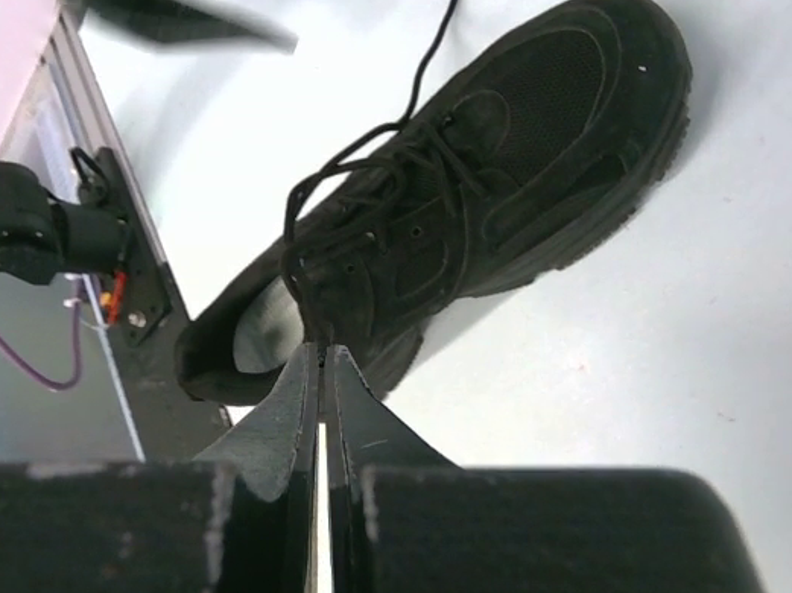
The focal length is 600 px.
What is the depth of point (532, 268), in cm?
27.7
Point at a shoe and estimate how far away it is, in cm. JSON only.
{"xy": [535, 154], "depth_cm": 23.0}
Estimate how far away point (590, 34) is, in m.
0.223
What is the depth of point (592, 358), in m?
0.278
